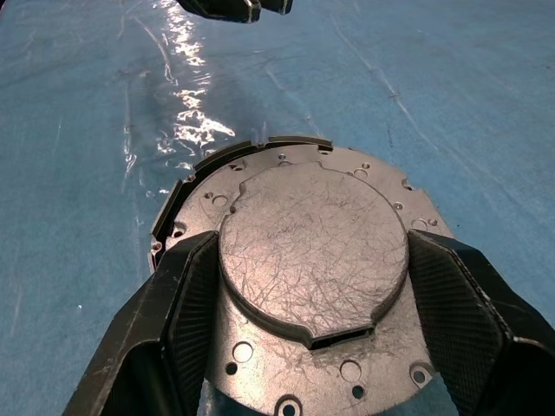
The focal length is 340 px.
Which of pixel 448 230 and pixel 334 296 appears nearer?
pixel 334 296

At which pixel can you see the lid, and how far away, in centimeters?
(312, 251), 9.4 centimeters

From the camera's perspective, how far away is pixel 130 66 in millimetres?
278

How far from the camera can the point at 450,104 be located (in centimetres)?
21.6

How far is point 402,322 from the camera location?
0.088 metres

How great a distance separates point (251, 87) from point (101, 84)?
0.121 metres

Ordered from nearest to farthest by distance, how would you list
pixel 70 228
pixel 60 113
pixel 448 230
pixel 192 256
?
1. pixel 192 256
2. pixel 448 230
3. pixel 70 228
4. pixel 60 113

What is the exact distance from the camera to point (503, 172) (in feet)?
0.577

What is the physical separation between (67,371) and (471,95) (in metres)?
0.266

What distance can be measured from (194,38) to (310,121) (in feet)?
0.531

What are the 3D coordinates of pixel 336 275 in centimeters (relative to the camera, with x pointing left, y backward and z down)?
(-1.6, -9.0, 1.7)

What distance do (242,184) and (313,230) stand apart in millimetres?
31

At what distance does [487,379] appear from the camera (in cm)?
6.4

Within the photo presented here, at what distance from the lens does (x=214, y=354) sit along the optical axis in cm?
8.3

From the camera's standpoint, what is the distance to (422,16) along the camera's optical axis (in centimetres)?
31.0

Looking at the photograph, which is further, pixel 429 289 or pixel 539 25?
pixel 539 25

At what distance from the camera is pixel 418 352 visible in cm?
8.4

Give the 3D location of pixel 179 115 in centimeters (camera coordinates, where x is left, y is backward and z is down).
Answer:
(6.3, -22.7, -6.3)
